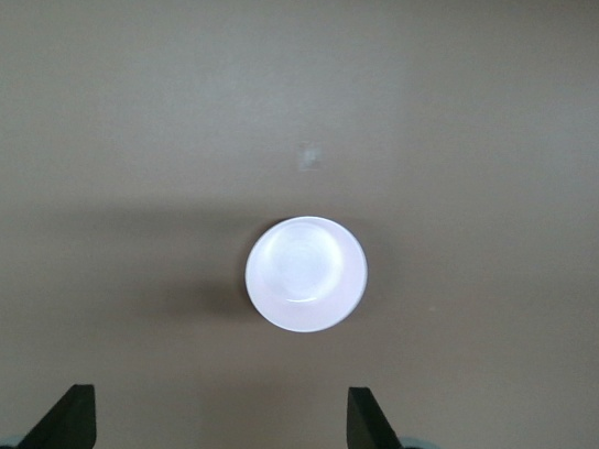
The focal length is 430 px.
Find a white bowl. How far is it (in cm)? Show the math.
Location: (306, 264)
Endpoints: (246, 274), (367, 274)
Span in the image = 367 − 246 = 121 px
True span ≈ 12.7 cm
Depth = focal length × true span ÷ span in the image = 430 × 12.7 ÷ 121 = 45.1 cm
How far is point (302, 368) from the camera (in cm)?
49.4
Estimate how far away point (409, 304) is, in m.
0.483
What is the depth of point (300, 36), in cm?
41.7
